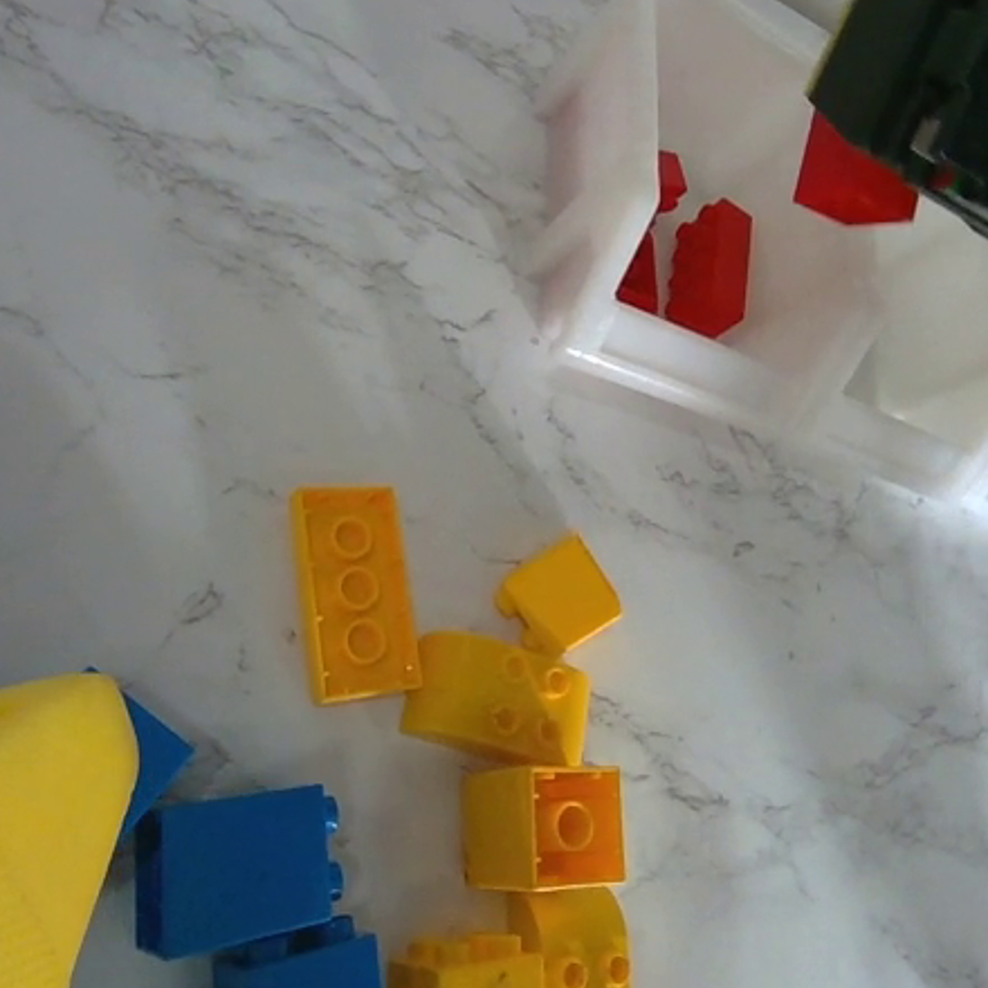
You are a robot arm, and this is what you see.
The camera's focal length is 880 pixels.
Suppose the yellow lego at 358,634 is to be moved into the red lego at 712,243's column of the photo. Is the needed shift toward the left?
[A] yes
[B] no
[B]
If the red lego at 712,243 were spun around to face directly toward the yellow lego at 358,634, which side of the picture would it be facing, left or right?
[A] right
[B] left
[B]
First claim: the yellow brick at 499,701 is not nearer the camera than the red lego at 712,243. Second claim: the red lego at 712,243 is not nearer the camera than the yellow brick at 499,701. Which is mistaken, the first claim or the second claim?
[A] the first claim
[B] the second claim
[A]
